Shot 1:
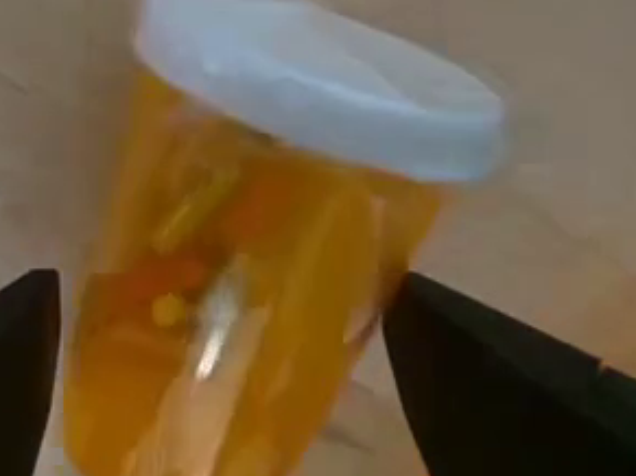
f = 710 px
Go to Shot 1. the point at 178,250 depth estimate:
101 mm
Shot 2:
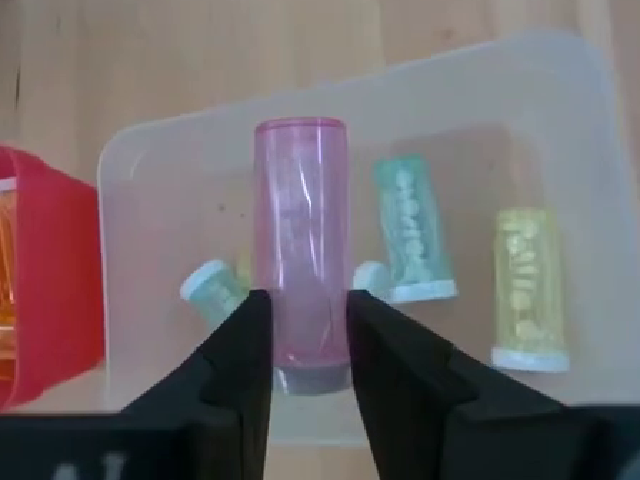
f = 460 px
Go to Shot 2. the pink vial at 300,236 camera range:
122 mm
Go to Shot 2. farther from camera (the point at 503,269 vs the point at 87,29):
The point at 87,29
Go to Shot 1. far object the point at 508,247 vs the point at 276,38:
The point at 508,247
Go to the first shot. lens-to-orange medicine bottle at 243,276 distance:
101 mm
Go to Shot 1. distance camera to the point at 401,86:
108 mm
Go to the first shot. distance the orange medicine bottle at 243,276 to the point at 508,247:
60 mm
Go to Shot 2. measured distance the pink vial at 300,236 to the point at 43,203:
158 mm
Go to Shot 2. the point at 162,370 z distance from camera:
237 mm
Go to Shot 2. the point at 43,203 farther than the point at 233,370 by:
144 mm
